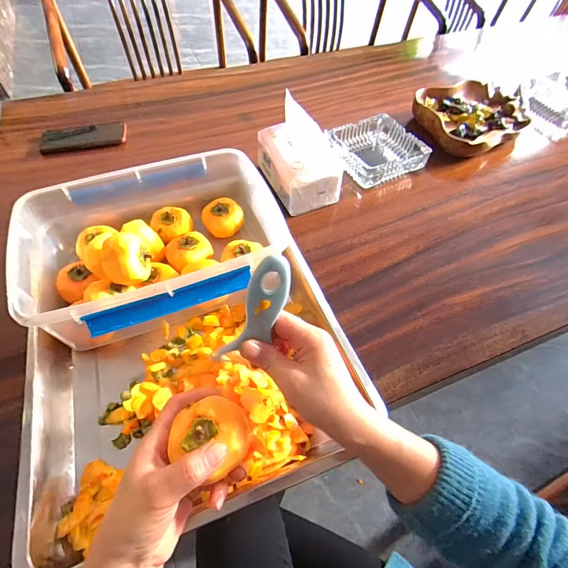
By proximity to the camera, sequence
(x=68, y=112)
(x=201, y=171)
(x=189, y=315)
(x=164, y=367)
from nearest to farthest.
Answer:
1. (x=164, y=367)
2. (x=189, y=315)
3. (x=201, y=171)
4. (x=68, y=112)

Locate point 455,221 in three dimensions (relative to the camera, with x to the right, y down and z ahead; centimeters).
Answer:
(29.3, -10.7, 57.6)

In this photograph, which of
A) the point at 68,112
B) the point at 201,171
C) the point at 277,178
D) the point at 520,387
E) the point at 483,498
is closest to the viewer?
the point at 483,498

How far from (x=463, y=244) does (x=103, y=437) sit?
56.9cm

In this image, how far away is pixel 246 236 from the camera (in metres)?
0.546

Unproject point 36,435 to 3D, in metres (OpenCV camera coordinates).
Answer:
(-0.243, 0.148, 0.330)

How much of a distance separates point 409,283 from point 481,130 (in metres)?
0.444

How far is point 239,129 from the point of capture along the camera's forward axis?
2.357 feet

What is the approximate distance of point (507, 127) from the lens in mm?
722

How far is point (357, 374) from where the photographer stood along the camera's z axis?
0.366 m

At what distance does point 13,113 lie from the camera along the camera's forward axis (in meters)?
0.737

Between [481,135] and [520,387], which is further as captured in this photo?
[520,387]

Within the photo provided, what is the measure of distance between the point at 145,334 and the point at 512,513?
1.389ft

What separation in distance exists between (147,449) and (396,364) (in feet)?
0.987

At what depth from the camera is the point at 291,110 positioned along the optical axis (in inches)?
21.81

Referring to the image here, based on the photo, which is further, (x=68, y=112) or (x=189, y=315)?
(x=68, y=112)

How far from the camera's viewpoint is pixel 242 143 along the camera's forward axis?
2.227 ft

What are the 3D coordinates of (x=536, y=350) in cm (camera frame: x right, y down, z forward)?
(93.9, 24.9, 125.2)

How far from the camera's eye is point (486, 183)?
635 mm

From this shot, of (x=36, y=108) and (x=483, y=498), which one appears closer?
(x=483, y=498)

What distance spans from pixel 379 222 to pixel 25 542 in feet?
1.877

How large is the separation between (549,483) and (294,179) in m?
1.276

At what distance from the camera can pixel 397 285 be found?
498 mm
